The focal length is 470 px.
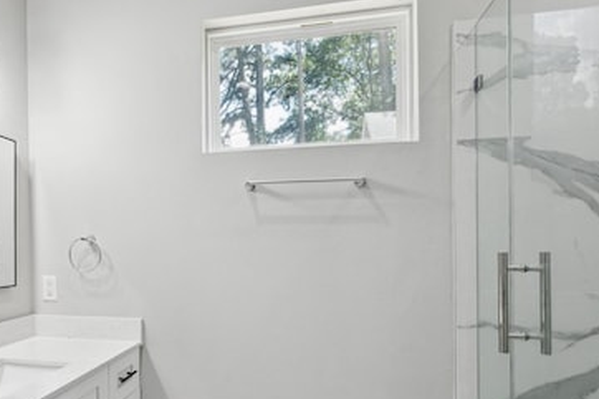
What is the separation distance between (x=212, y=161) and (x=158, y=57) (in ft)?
1.73

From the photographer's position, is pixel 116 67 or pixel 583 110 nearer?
pixel 583 110

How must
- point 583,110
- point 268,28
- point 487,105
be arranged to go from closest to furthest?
point 583,110 → point 487,105 → point 268,28

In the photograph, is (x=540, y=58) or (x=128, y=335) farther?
(x=128, y=335)

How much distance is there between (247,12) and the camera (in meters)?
2.06

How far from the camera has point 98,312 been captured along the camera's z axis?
6.46 feet

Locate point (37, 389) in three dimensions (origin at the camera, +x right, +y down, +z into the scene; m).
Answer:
(-0.76, 0.55, 1.21)

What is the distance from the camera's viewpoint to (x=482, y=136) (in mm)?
1854

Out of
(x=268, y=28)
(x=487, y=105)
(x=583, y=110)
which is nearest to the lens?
(x=583, y=110)

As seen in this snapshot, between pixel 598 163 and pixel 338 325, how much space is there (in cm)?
103

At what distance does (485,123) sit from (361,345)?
93 centimetres

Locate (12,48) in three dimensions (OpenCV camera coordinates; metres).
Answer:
(-1.29, -0.68, 2.00)

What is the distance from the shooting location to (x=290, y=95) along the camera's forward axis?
214 cm

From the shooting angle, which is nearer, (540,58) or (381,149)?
(540,58)

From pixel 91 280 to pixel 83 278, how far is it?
0.14 feet

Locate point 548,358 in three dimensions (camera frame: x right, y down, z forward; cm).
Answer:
(67, 44, 141)

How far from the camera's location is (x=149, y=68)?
6.73ft

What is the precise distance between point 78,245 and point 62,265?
0.13m

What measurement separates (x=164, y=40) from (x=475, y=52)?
1233 millimetres

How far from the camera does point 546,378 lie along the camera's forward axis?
1424mm

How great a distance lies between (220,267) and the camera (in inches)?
77.0

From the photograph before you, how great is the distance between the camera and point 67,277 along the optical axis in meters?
2.00

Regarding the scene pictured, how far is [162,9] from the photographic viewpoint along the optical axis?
6.82 feet
